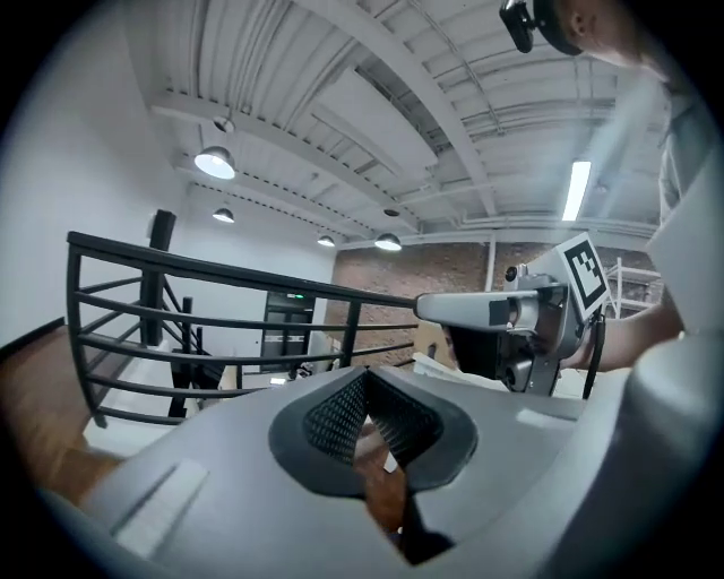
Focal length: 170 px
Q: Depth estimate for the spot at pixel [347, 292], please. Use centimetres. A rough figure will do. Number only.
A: 96
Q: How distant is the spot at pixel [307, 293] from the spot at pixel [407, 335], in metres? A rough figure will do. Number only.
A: 3.74
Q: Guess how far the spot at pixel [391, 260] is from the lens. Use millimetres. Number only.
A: 4827
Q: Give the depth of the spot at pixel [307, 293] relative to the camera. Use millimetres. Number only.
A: 801
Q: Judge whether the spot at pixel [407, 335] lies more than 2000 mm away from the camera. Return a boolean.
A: True
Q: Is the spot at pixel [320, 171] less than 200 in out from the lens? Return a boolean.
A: True
